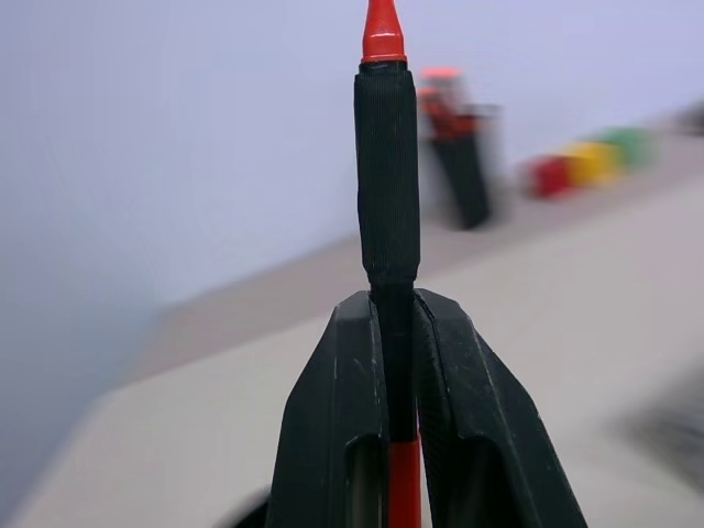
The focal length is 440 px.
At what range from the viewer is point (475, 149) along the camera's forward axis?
50.4 cm

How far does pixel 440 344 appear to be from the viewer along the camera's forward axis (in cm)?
7.3

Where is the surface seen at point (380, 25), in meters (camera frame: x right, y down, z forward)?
(0.006, -0.052, 0.093)

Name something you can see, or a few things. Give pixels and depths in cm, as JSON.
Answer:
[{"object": "dark marker", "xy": [387, 175], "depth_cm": 9.2}]

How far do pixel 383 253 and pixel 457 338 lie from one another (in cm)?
2.7

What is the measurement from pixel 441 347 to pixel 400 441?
3.6cm

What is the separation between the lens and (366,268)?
97 millimetres

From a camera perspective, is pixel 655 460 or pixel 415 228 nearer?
pixel 415 228

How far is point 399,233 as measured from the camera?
0.093 meters

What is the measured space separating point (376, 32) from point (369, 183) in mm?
32

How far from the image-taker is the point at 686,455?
21.0 cm

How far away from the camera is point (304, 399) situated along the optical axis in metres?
0.067

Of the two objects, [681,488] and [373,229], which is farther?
[681,488]

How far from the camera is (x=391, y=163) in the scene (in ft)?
0.299

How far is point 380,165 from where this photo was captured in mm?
92

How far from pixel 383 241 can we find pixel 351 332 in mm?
24

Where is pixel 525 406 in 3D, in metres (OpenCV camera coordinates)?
(0.025, 0.021, 0.064)

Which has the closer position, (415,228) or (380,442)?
(380,442)
